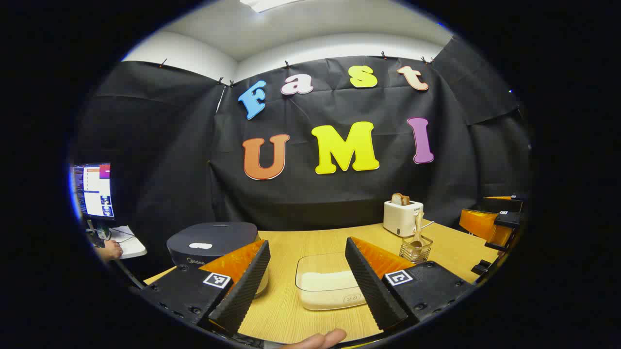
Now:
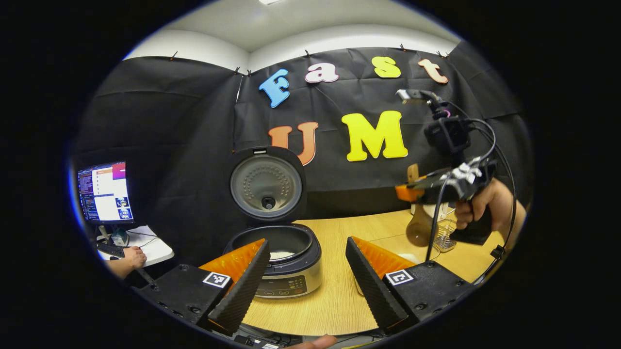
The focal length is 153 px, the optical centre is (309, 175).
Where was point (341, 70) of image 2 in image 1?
[317, 81]
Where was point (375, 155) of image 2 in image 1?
[345, 168]
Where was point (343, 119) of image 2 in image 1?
[313, 131]
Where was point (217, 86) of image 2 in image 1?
[199, 95]
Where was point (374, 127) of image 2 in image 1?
[344, 139]
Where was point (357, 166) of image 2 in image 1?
[326, 179]
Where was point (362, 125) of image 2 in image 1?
[332, 137]
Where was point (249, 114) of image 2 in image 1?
[226, 125]
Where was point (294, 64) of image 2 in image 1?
[273, 75]
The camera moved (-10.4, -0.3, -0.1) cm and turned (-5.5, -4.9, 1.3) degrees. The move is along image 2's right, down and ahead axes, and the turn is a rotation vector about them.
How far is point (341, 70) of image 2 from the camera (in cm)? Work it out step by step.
Match in image 1: (317, 81)
Lens distortion: too large to triangulate
Depth by eye ≈ 74.5 cm
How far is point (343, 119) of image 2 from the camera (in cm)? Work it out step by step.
Match in image 1: (313, 131)
Lens distortion: too large to triangulate
Depth by eye ≈ 77.4 cm
